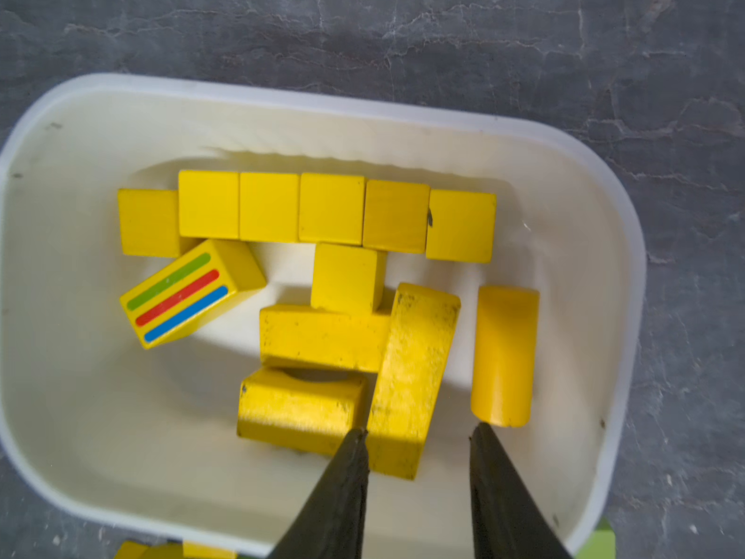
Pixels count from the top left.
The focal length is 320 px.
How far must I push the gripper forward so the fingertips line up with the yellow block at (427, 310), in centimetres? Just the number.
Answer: 6.6
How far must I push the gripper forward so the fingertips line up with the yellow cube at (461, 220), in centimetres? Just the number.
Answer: 8.0
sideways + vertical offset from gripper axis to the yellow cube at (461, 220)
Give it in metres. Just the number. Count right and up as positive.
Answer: 0.021, 0.042
